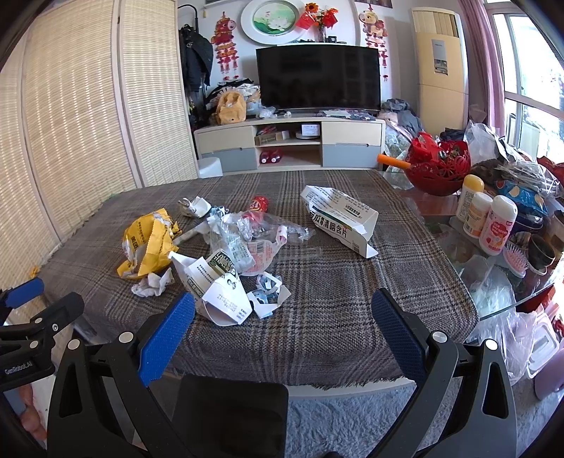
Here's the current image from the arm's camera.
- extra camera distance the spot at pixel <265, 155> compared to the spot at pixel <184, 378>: 1402 mm.
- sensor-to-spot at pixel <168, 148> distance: 961 mm.
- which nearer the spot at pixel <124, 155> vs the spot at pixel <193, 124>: The spot at pixel <124, 155>.
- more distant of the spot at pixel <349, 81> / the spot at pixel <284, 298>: The spot at pixel <349, 81>.
